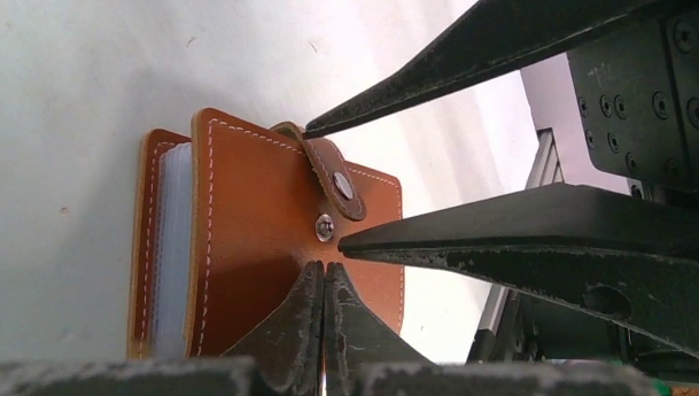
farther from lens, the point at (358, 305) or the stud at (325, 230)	the stud at (325, 230)
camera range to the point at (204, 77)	16 cm
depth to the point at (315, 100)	21 cm
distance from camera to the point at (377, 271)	18 cm
